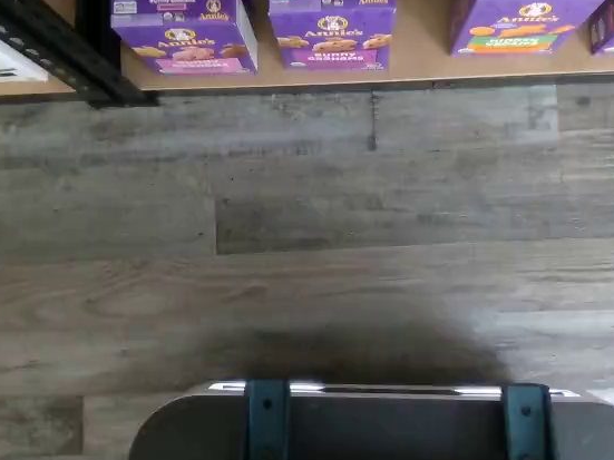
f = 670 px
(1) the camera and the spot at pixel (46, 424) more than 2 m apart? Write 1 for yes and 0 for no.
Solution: 0
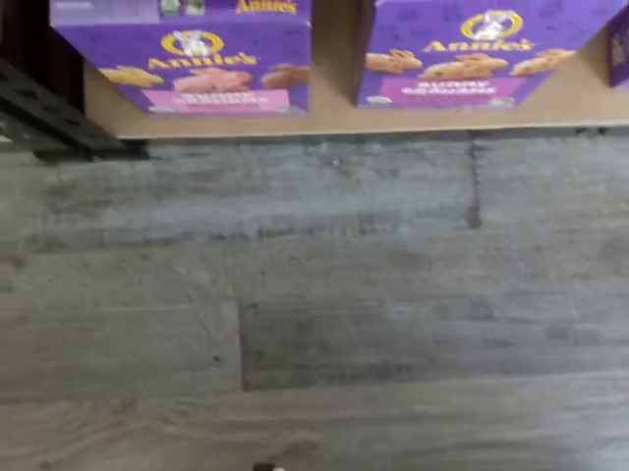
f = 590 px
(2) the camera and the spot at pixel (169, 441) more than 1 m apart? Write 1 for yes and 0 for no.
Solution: 0
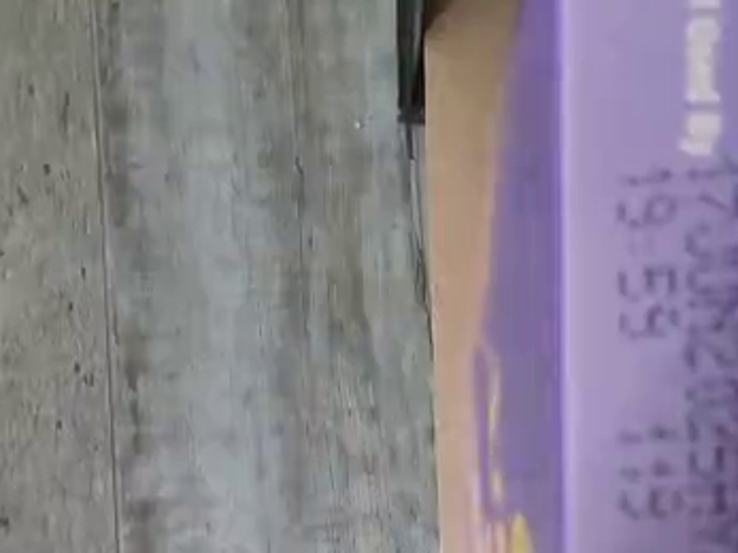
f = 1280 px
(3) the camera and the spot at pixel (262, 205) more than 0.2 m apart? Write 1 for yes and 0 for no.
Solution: 1
